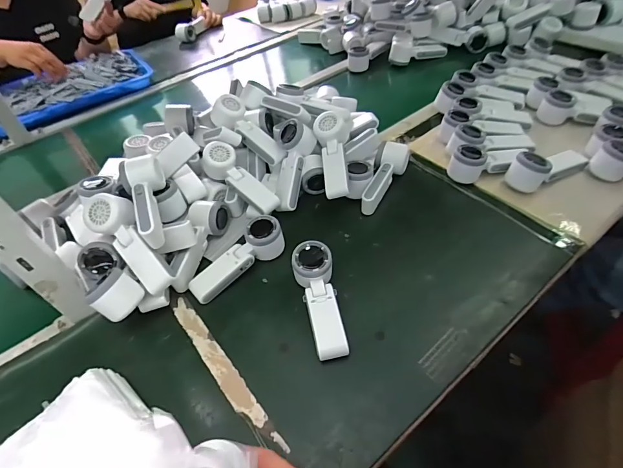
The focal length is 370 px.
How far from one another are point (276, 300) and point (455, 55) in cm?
89.9

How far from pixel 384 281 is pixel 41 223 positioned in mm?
612

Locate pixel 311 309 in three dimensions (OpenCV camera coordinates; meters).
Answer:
(0.000, 0.103, 0.503)

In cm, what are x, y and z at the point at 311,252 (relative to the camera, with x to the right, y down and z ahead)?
(0.0, 2.7, 53.2)

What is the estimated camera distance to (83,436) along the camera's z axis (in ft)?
1.30

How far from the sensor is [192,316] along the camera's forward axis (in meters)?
0.54

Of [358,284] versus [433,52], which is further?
[433,52]

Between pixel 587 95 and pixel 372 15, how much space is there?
2.089ft

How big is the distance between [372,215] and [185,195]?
0.33 meters

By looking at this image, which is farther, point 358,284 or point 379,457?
point 358,284

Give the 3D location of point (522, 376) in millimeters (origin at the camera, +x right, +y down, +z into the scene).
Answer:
(611, 413, 1061)

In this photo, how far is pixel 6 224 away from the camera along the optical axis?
0.43 meters

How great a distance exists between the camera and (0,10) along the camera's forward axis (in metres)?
1.20

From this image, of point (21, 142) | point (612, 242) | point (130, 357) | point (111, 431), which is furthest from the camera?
point (21, 142)

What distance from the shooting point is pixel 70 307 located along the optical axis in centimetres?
52.7

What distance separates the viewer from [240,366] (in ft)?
1.59

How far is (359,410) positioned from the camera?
43.3 centimetres

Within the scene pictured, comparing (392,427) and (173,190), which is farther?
(173,190)

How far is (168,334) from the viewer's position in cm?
52.5

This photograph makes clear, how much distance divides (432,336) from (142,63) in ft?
3.85

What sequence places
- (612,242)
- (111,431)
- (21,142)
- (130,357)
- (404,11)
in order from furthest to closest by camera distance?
(404,11) > (21,142) > (612,242) > (130,357) > (111,431)

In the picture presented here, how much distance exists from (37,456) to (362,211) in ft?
1.77

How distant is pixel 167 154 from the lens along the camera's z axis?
61.8 cm
